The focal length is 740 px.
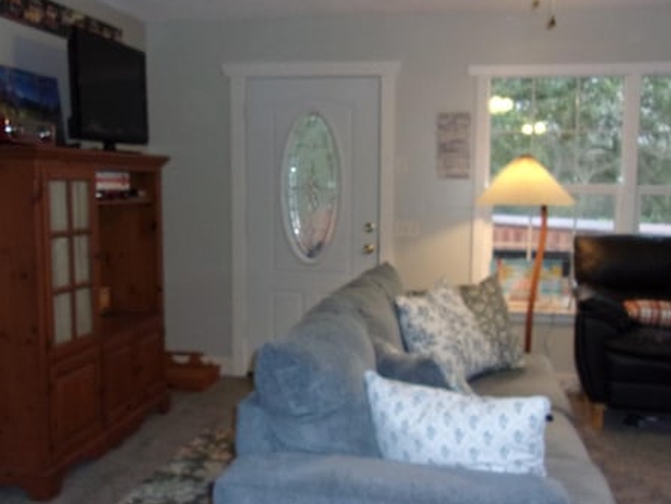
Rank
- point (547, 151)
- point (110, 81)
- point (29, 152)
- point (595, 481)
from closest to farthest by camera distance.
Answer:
1. point (595, 481)
2. point (29, 152)
3. point (110, 81)
4. point (547, 151)

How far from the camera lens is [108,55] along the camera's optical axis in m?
3.84

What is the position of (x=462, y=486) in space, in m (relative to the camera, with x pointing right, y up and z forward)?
(0.28, -0.52, 1.61)

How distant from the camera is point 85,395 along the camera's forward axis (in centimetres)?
337

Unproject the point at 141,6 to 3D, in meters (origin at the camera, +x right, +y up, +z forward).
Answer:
(-1.15, 1.46, 4.50)

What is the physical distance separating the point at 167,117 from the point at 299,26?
1.05 m

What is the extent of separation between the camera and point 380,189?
4.71m

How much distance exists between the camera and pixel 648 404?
3742 mm

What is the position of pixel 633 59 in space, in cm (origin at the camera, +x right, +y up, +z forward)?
(177, 114, 439)

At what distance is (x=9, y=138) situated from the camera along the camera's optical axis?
2.94 meters

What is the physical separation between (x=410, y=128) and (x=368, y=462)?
3199 mm

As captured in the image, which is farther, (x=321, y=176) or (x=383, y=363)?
(x=321, y=176)

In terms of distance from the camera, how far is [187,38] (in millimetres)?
4865

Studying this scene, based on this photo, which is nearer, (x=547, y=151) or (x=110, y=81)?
(x=110, y=81)

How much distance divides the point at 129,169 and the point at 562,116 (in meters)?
2.59

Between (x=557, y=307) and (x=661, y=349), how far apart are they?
0.97 m

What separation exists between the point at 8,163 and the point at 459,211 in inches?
105

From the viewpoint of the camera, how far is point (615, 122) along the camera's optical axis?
4.50 metres

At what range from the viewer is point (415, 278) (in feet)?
15.6

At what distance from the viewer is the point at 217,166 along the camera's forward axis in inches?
193

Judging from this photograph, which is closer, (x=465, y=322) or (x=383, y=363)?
(x=383, y=363)

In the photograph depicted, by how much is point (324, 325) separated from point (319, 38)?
9.81 ft

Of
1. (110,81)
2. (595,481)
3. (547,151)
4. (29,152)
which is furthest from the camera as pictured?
(547,151)
